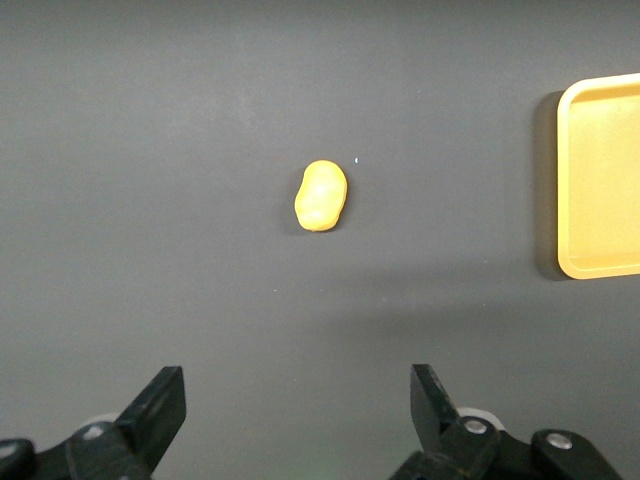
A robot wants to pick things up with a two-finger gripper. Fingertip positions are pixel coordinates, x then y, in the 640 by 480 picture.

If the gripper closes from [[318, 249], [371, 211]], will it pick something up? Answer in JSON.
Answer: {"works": false, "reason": "misses"}

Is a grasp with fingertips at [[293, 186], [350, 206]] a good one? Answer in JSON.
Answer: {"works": true}

